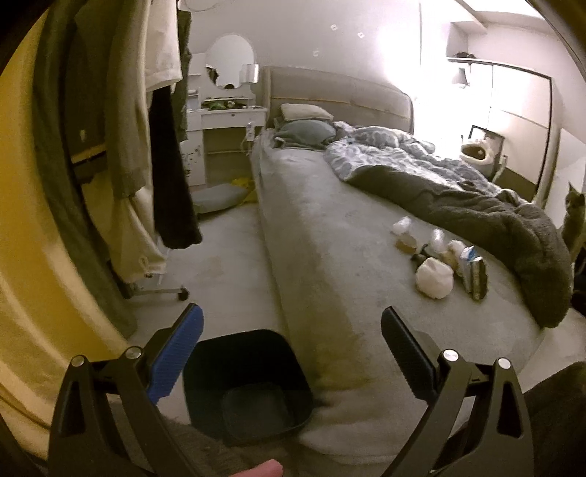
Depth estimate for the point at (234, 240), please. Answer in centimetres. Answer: about 118 cm
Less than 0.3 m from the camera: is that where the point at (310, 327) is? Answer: nope
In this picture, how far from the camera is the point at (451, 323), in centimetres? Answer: about 26 cm
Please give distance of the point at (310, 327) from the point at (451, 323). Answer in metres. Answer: about 0.27 m
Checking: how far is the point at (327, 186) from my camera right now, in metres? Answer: about 0.71 m
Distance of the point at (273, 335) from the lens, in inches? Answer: about 17 in
